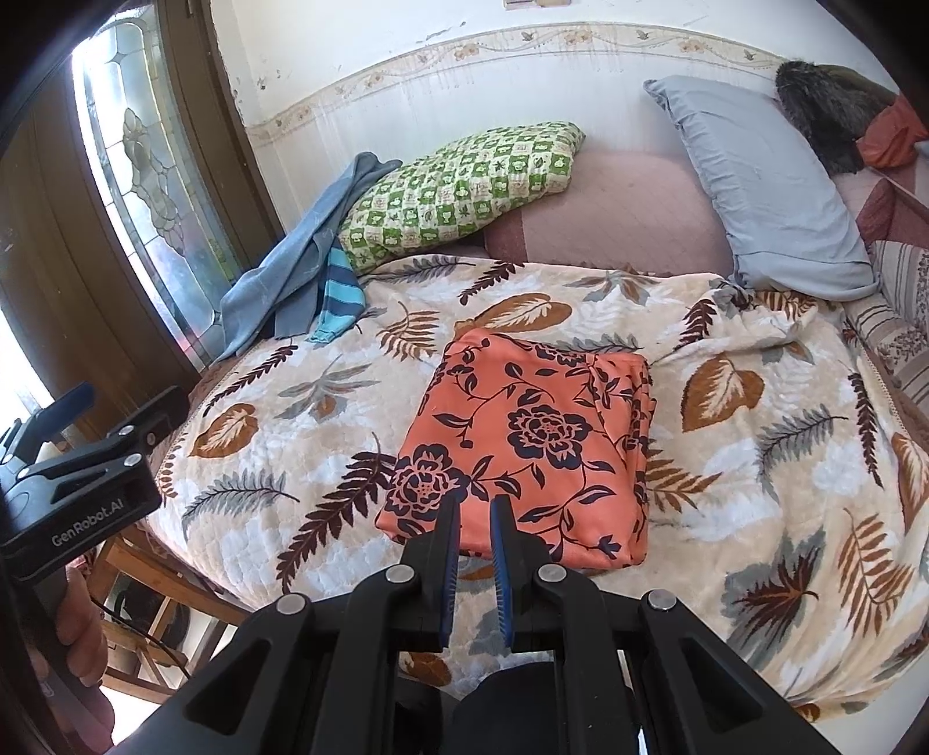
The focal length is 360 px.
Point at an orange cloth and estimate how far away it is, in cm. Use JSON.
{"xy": [528, 448], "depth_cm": 31.5}
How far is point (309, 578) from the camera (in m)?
0.309
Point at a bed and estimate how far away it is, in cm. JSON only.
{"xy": [755, 465], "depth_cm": 26.2}
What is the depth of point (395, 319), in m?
0.605
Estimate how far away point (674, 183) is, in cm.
53.5
